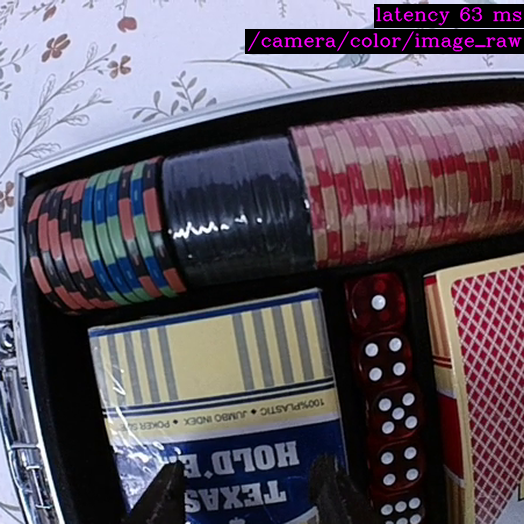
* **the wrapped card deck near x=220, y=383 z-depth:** 0.099 m.
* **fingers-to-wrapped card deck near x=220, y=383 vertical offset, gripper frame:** Up by 0.020 m.
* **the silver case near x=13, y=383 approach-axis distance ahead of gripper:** 0.040 m.
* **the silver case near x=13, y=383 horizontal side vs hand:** Left.
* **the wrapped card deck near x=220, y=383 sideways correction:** Left by 0.008 m.
